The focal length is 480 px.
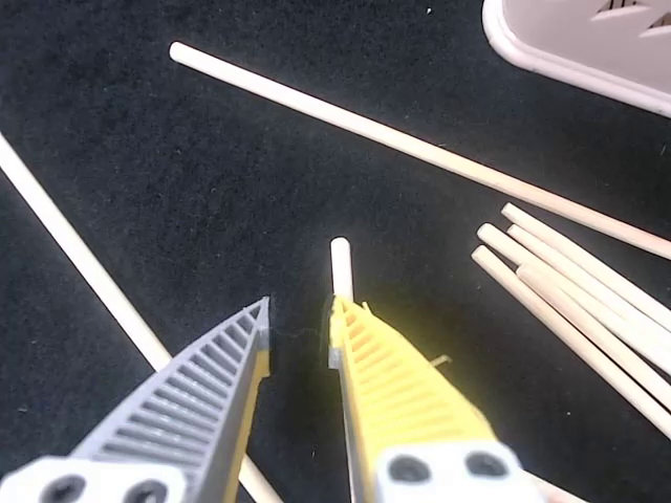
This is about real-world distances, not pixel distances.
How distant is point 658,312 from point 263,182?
0.133m

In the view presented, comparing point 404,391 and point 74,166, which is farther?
point 74,166

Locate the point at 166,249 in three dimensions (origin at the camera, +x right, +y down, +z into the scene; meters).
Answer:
(-0.049, 0.001, 0.148)

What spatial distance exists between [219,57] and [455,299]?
0.363 ft

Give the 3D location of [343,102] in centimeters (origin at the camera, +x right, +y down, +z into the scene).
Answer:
(0.6, -4.8, 16.1)

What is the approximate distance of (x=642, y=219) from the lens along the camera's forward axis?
0.527ft

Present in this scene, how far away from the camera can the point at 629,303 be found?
0.153m

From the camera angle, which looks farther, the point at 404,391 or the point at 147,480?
the point at 404,391

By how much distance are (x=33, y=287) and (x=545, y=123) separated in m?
0.173

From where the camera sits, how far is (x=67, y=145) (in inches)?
5.94

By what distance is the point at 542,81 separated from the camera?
6.58 inches

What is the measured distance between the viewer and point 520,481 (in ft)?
0.235

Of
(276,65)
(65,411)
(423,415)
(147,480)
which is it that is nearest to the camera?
(147,480)

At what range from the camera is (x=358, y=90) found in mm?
162

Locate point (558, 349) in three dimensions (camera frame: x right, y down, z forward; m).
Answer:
(0.074, 0.033, 0.151)

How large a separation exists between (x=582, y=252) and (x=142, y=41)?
0.523 ft

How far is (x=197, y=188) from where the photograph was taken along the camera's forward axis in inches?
5.99

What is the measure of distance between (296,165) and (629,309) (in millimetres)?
116

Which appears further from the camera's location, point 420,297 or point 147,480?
point 420,297

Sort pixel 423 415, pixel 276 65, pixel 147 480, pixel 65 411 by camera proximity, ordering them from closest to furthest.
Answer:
pixel 147 480, pixel 423 415, pixel 65 411, pixel 276 65

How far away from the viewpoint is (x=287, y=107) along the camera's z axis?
6.24 inches

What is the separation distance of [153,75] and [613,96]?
15.6 cm

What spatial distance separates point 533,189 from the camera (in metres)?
0.159
